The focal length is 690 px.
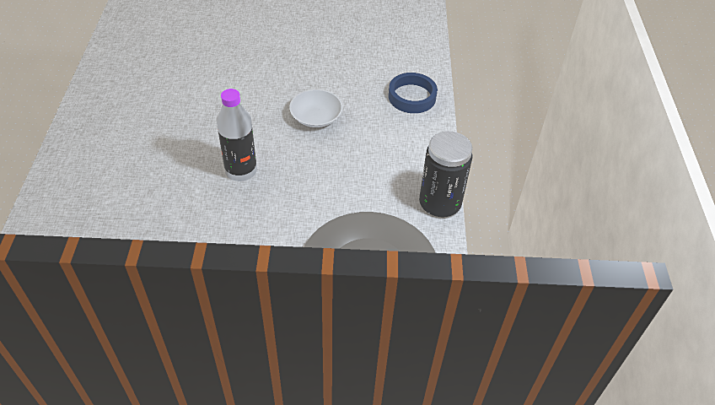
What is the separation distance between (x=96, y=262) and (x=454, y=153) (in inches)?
29.20

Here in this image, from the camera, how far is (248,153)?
1184mm

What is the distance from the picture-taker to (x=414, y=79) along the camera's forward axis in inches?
54.97

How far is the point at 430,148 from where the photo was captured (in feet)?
3.59

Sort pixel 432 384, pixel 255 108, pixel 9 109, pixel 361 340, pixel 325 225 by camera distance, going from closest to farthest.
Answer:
1. pixel 361 340
2. pixel 432 384
3. pixel 325 225
4. pixel 255 108
5. pixel 9 109

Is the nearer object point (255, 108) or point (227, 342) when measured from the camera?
point (227, 342)

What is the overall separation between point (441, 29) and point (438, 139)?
0.52 m

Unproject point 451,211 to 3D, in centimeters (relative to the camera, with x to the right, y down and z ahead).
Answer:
(15.9, 1.5, 117.0)

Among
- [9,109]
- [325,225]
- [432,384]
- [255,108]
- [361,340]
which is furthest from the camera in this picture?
[9,109]

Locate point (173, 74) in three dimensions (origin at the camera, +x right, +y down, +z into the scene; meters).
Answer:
(-0.374, -0.259, 1.405)

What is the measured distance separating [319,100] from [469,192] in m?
1.20

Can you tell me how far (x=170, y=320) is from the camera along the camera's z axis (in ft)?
1.55

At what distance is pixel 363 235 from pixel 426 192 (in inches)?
4.98

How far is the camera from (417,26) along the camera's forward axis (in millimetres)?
1536

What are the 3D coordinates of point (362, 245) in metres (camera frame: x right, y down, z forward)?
(0.009, 0.070, 1.136)

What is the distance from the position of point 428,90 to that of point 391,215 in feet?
1.14

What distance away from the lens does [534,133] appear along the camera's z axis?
264.9 cm

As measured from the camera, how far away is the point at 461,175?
110.4 cm

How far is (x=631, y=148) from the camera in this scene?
1.30 metres

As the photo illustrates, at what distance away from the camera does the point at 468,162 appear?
3.607ft

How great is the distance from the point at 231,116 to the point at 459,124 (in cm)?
166.8

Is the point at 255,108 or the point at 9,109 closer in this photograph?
the point at 255,108

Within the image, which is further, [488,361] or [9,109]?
[9,109]
